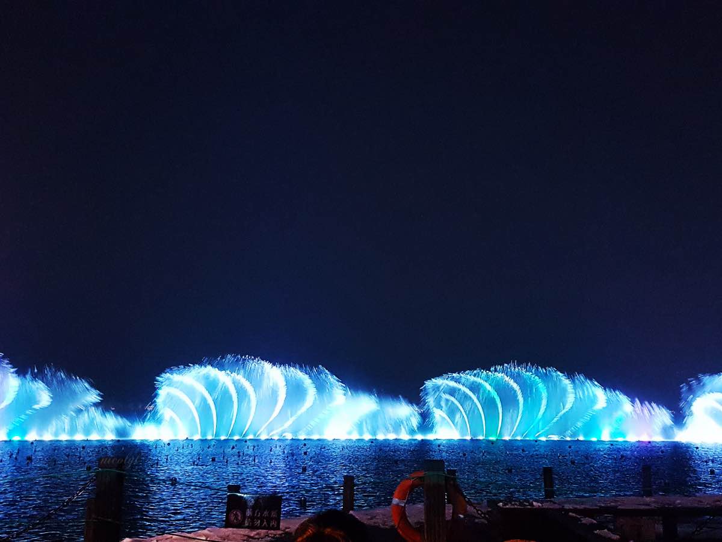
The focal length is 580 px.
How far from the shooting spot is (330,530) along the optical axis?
12.9 metres

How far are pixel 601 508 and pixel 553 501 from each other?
251 centimetres

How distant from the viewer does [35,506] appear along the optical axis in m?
39.8

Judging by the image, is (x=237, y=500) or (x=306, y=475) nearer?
(x=237, y=500)

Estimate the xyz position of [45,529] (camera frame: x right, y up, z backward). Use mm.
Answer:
(-16243, -13301, -30062)

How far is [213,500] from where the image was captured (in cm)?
4000

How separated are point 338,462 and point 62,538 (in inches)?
2093

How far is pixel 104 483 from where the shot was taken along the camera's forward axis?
1079 centimetres

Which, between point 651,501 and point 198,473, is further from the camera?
point 198,473

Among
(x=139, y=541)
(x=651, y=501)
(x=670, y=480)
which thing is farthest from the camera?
(x=670, y=480)

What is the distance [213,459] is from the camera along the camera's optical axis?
7731cm

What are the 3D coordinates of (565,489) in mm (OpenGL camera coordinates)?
(17680, -18875, -50406)

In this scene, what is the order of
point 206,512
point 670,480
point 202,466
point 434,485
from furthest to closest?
point 202,466, point 670,480, point 206,512, point 434,485

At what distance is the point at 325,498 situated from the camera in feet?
136

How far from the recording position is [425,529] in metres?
12.5

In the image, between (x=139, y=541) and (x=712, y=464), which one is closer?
(x=139, y=541)

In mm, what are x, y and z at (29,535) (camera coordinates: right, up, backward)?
(-16431, -13064, -28922)

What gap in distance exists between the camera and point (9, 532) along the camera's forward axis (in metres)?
30.7

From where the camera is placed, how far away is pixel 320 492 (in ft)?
146

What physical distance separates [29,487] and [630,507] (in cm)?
4970

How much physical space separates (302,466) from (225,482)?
16150mm

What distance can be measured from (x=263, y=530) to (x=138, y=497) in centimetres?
2885

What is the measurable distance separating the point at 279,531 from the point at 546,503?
9.33 m
